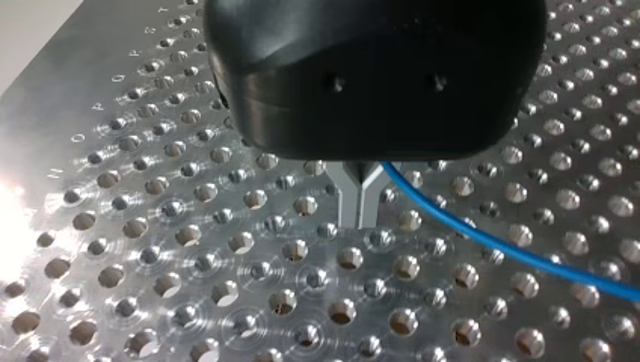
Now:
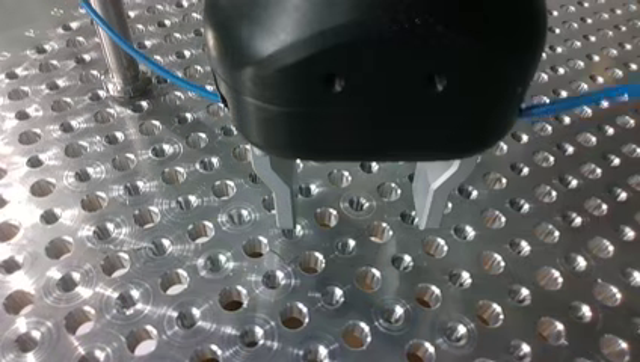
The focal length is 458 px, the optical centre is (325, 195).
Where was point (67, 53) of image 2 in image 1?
[175, 68]
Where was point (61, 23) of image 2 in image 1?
[157, 40]
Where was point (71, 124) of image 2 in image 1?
[206, 133]
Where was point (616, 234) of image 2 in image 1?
out of view
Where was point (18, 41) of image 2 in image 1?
[125, 62]
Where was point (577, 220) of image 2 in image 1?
out of view
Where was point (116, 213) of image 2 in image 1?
[277, 206]
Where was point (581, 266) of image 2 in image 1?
out of view
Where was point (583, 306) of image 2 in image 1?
out of view
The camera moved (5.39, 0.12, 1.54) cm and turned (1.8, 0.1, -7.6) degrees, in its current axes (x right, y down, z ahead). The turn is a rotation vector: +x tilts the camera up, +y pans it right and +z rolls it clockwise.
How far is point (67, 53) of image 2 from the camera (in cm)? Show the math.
Match in image 1: (175, 68)
Lens distortion: small
With the camera's turn undone = (175, 68) rotated by (-1.8, -0.1, 7.6) degrees = (192, 65)
Shift in x = 192 - 67 = 125 px
Pixels from centre = 192 - 325 = -133 px
Depth = (focal length * move right - pixels from centre * move ahead) / shift = (458 * 5.39 - (-133) * 1.54) / 125 = (2468.62 - (-204.82)) / 125 = 2673.44 / 125 = 21.4 cm
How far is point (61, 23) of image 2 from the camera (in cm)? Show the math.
Match in image 1: (157, 40)
Lens distortion: small
With the camera's turn undone = (157, 40) rotated by (-1.8, -0.1, 7.6) degrees = (179, 35)
Shift in x = 179 - 61 = 118 px
Pixels from centre = 179 - 325 = -146 px
Depth = (focal length * move right - pixels from centre * move ahead) / shift = (458 * 5.39 - (-146) * 1.54) / 118 = (2468.62 - (-224.84)) / 118 = 2693.46 / 118 = 22.8 cm
